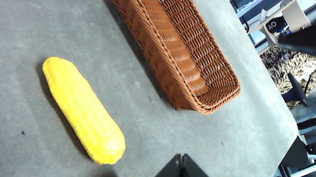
Input: Which one's nearer, the yellow vegetable seen at <83, 111> or the basket seen at <177, 42>?
Output: The yellow vegetable.
Input: I'd like the real length of the yellow vegetable seen at <83, 111>, please. Use centimetres. A rough figure will do.
Output: Approx. 14 cm.
Input: How far is the yellow vegetable seen at <83, 111> away from the basket seen at <177, 42> in centimetres? A rough figure will do.
Output: Approx. 31 cm.
Input: How wide do my fingers need to spread to hold the yellow vegetable seen at <83, 111> in centimetres? A rough figure will do.
Output: Approx. 4 cm.
